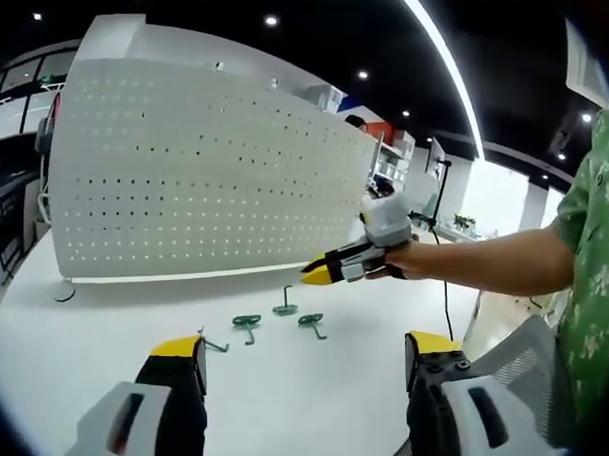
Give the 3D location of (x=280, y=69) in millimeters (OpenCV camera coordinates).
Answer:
(-338, -2305, 2578)

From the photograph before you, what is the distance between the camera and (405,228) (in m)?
0.297

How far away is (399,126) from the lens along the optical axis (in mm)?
4527

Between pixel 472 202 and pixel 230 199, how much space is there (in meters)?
5.769

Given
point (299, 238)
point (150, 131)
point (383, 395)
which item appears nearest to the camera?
point (383, 395)

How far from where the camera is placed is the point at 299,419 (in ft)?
0.556

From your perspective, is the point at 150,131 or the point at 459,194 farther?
the point at 459,194

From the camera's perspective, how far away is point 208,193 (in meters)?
0.346

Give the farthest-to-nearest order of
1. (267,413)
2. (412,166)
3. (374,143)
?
(412,166) > (374,143) > (267,413)

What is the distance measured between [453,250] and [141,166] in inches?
19.14

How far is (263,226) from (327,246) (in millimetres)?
213

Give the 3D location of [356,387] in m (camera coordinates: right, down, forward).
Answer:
(0.068, 0.205, 0.224)

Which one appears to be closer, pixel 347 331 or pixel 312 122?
pixel 347 331

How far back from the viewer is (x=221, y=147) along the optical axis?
330 mm

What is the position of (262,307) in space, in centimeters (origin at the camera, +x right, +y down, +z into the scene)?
(-7.1, 13.6, 35.6)

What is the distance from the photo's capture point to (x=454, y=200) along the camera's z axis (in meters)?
4.582

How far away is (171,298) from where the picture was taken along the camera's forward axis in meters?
0.301

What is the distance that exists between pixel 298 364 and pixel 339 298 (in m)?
0.212

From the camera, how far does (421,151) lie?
16.321ft

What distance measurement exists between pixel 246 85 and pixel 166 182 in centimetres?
20.9

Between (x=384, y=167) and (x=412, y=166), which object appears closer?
(x=384, y=167)

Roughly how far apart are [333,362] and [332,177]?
39.5 centimetres

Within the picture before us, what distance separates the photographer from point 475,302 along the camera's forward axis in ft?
1.762
